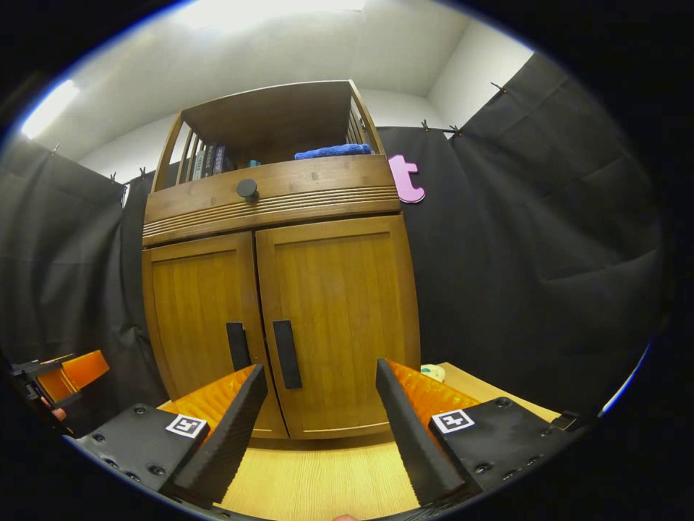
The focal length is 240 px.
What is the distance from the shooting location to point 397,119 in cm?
148.4

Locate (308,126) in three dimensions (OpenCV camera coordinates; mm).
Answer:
(-119, -544, 688)

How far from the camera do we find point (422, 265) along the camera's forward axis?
110.4 cm

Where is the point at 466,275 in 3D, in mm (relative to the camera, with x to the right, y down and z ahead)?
(640, 84, 1112)

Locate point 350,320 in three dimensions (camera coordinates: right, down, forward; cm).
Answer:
(0.8, 11.9, 39.7)

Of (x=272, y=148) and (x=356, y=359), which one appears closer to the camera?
(x=356, y=359)

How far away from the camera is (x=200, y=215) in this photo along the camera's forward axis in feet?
1.298

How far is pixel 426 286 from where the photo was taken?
1086 millimetres

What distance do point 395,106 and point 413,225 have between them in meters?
1.340

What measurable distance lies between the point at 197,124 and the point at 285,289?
2.528 ft

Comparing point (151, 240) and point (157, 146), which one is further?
point (157, 146)

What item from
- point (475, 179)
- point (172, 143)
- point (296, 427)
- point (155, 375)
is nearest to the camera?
point (296, 427)

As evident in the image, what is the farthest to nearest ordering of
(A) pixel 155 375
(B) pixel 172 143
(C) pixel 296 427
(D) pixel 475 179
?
1. (D) pixel 475 179
2. (A) pixel 155 375
3. (B) pixel 172 143
4. (C) pixel 296 427

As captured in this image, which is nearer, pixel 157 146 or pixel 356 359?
pixel 356 359

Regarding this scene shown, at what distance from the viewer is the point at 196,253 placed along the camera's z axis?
390mm

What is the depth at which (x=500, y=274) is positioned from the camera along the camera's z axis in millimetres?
975

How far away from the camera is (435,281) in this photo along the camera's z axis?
109.9 centimetres

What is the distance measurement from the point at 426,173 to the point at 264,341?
1.293 metres

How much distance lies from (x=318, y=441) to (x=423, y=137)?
1772 millimetres

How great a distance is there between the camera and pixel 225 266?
394mm

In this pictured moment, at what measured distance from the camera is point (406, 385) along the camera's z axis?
0.110 meters

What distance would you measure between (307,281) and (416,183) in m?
1.077

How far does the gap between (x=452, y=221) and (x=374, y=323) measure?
101.5cm
